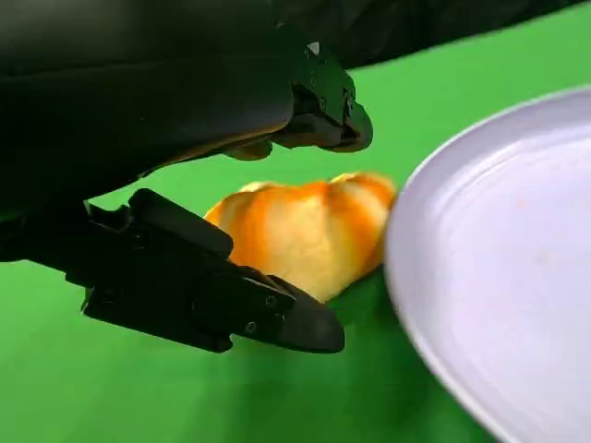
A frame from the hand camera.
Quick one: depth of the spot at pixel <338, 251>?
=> About 15.1 cm.
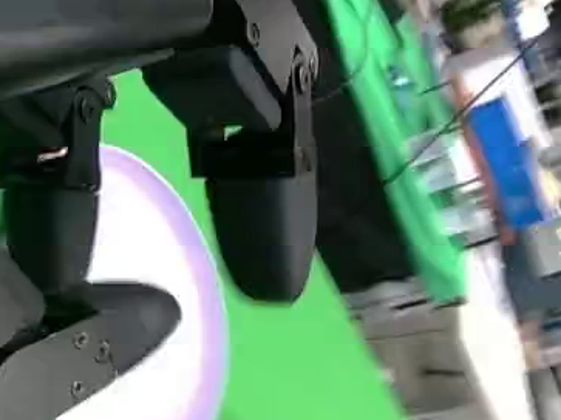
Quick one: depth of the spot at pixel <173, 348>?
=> About 41.1 cm.
